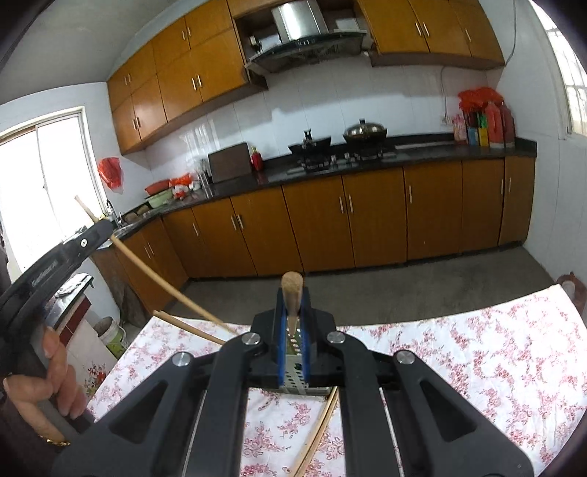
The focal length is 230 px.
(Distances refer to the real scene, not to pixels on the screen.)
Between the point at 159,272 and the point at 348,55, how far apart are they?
2.327 meters

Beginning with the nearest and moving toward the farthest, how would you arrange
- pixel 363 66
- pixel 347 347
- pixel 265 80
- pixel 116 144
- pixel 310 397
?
pixel 347 347, pixel 310 397, pixel 363 66, pixel 265 80, pixel 116 144

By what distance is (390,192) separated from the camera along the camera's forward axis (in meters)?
1.237

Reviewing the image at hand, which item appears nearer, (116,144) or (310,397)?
(310,397)

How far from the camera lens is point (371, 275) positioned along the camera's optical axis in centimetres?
151.0

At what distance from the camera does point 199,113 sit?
5.390ft

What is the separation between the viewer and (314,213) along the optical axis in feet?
4.627

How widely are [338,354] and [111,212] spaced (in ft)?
7.780

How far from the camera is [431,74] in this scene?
1182mm

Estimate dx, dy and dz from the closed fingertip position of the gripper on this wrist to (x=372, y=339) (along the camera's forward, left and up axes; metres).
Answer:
(0.260, -0.155, -0.158)

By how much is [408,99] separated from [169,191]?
7.652ft

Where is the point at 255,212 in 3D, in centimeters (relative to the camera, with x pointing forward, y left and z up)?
(149.4, 24.6, 18.3)

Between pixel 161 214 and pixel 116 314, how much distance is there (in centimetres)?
109.4

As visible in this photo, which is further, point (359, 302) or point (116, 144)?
point (116, 144)

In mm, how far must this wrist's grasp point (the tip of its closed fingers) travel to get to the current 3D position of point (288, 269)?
1549

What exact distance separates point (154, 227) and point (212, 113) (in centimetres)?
115.1

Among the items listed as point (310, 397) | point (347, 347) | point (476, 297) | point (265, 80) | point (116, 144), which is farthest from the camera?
point (116, 144)

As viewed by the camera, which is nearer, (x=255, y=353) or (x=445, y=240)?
(x=255, y=353)

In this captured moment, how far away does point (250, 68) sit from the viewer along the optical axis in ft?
3.980

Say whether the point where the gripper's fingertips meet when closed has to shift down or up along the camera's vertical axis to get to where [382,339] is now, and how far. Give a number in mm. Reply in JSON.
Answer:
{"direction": "down", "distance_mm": 158}

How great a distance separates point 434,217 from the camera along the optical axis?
1232mm

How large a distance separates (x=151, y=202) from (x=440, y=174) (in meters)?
2.497

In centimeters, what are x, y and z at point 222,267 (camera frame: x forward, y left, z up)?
(180.6, 57.9, -23.1)

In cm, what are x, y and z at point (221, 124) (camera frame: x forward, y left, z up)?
(179.7, 64.6, 104.5)

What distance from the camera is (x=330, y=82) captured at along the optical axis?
144.4cm

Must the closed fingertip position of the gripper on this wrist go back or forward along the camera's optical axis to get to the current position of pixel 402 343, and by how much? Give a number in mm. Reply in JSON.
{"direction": "forward", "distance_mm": 228}

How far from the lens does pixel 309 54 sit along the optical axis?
3.861 ft
